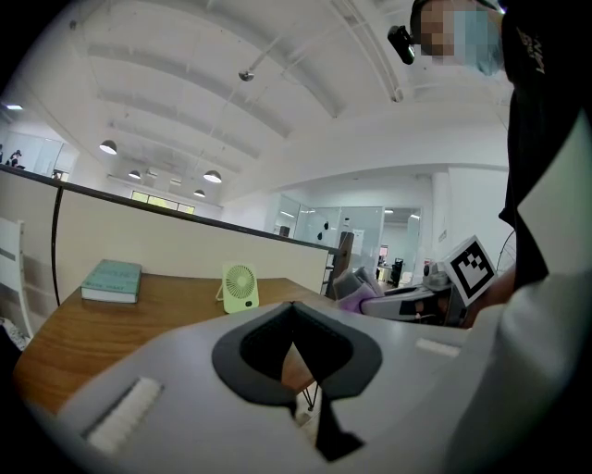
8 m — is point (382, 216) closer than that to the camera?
Yes
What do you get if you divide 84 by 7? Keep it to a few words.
It's 12
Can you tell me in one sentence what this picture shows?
A fisheye view from a gripper shows a wooden table with a book and a small fan beside a low partition in an office, with a masked person standing at the right.
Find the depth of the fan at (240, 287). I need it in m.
0.44 m
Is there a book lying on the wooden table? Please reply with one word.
Yes
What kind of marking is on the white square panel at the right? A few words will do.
A black-and-white square marker pattern
